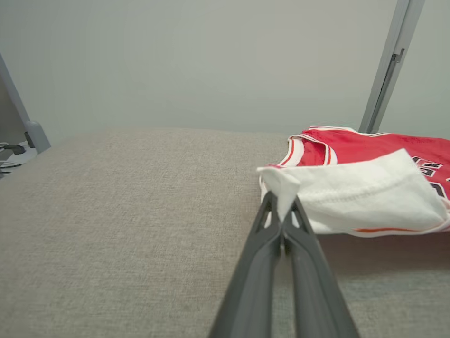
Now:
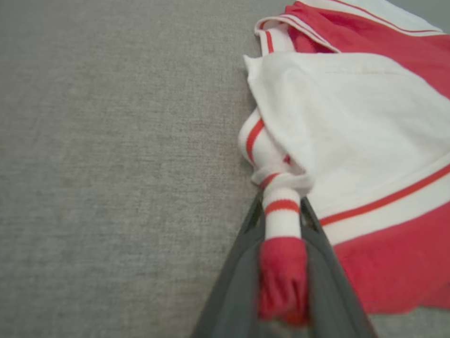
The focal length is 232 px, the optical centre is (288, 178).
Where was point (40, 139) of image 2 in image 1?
[167, 278]
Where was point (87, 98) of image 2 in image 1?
[191, 247]
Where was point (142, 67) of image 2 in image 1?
[220, 222]
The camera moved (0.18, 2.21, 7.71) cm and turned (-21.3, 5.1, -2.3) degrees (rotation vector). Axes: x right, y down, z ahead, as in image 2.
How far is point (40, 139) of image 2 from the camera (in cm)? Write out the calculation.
Same point in image 1: (167, 278)
Lens distortion: too large to triangulate
Estimated depth ≈ 9.4 cm
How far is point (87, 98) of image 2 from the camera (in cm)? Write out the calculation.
Same point in image 1: (191, 247)
Lens distortion: too large to triangulate
Estimated depth ≈ 11.0 cm
